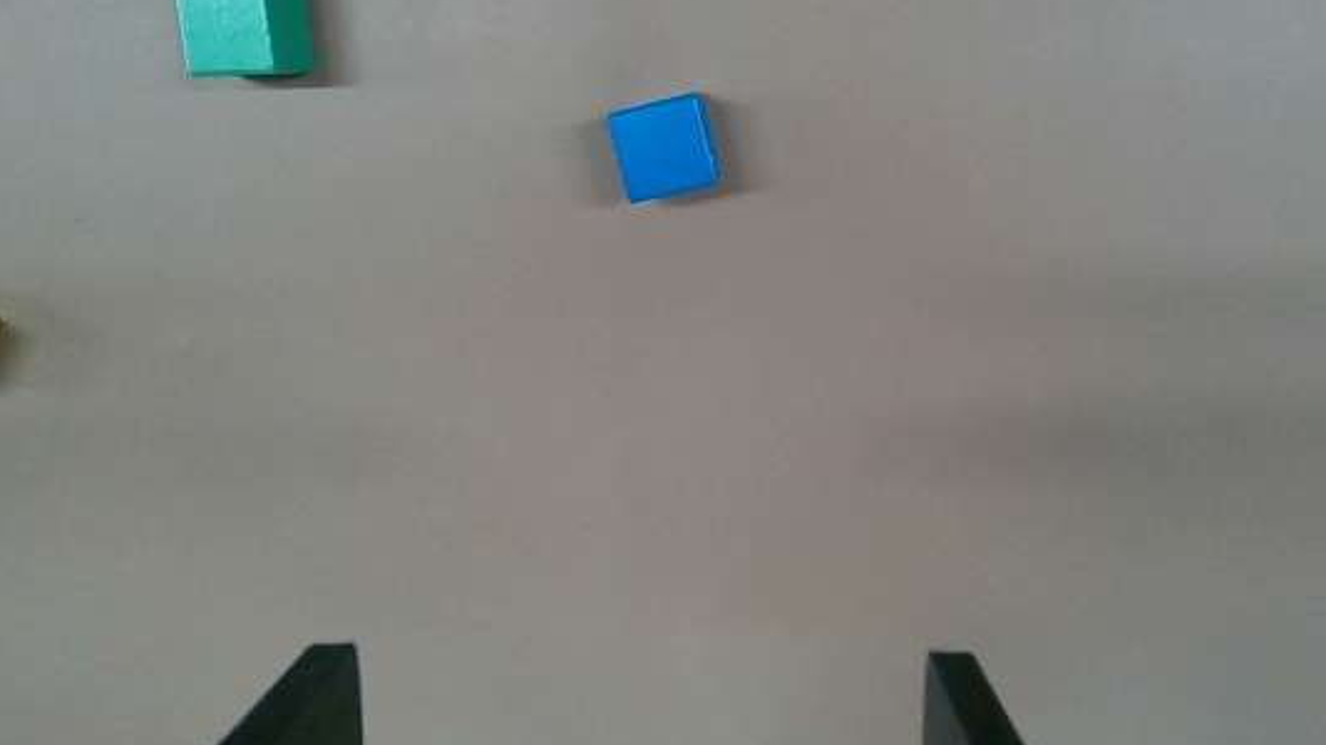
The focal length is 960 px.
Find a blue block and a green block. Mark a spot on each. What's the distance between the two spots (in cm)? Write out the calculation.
Blue block: at (664, 142), depth ~ 51.2 cm
Green block: at (244, 26), depth ~ 50.2 cm
Gap in the image plane ~ 22.9 cm
Depth gap = 51.2 - 50.2 = 1.0 cm
Total distance = sqrt(gap in the image plane**2 + depth gap**2) = sqrt(22.9**2 + 1.0**2) = 22.9 cm
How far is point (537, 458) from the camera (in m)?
0.611
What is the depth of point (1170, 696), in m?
0.636
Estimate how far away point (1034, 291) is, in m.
0.572
